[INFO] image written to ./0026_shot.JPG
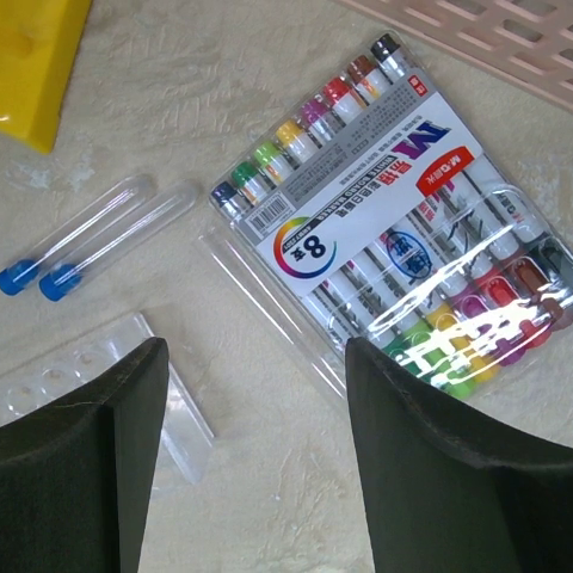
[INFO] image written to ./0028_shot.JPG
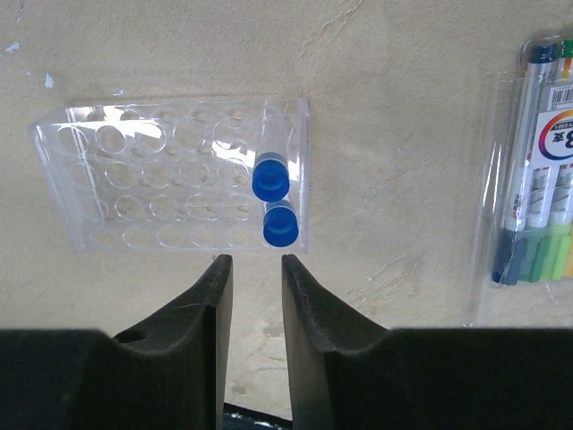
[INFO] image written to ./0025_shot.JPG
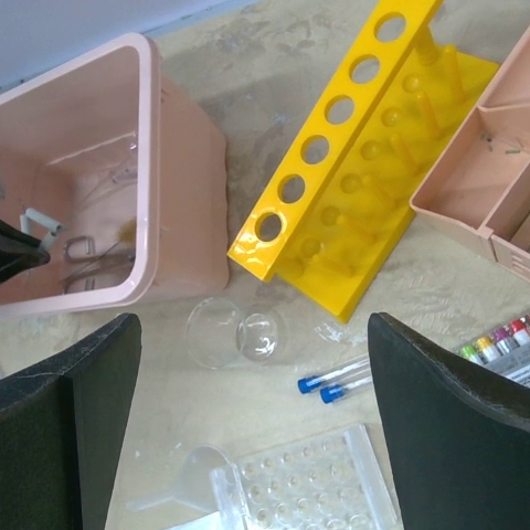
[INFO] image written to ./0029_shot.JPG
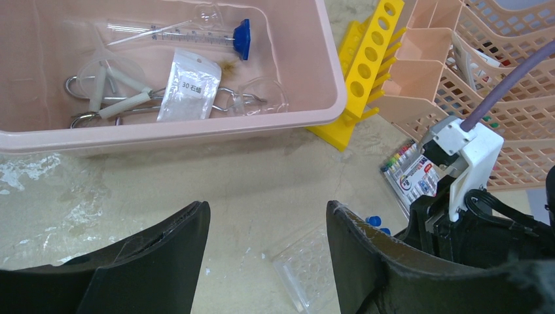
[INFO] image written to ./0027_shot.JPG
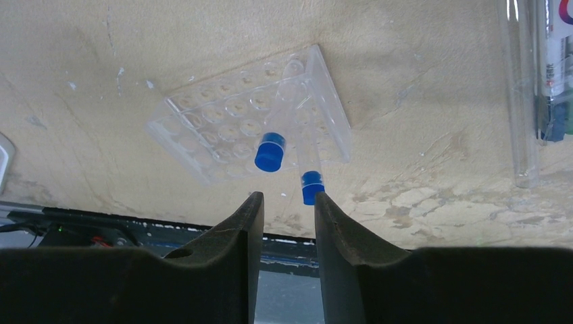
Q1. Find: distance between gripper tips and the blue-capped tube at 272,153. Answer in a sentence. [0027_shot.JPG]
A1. The Euclidean distance from the gripper fingertips to the blue-capped tube at 272,153 is 2.7 cm.

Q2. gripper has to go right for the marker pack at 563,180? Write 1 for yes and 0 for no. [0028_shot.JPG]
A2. 1

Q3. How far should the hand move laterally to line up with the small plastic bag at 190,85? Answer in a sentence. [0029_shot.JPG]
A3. The left/right gap between the gripper fingers and the small plastic bag at 190,85 measures 10.2 cm to the left.

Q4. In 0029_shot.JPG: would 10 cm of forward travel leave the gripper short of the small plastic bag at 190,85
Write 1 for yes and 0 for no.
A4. 1

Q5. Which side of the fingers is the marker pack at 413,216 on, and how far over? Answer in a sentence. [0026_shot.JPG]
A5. The side-to-side move that centers the gripper on the marker pack at 413,216 is 6.3 cm to the right.

